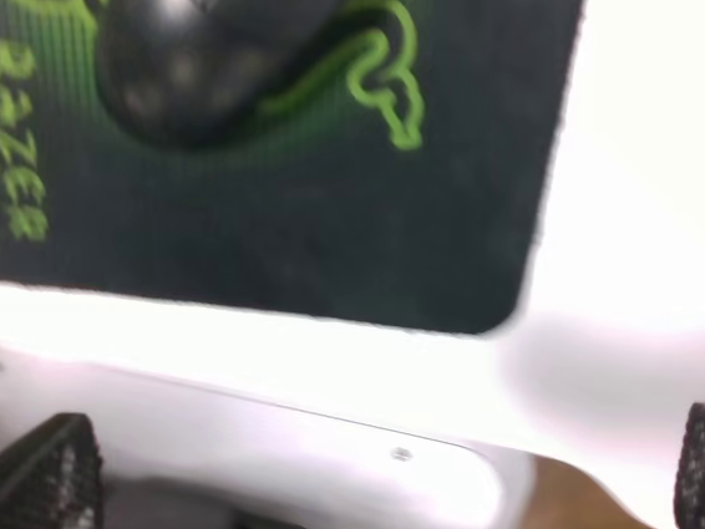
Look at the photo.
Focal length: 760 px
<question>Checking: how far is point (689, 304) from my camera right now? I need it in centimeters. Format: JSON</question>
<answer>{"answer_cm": 28.0}</answer>
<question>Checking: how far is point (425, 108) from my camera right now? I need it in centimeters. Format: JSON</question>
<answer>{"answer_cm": 25.8}</answer>
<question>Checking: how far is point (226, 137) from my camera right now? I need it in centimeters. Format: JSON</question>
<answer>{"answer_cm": 26.4}</answer>
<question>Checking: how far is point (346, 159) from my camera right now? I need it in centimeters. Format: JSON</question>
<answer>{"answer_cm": 26.6}</answer>
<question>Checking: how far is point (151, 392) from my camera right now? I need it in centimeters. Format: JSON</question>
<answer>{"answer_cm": 31.1}</answer>
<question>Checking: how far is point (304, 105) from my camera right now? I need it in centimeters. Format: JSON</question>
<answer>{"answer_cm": 26.0}</answer>
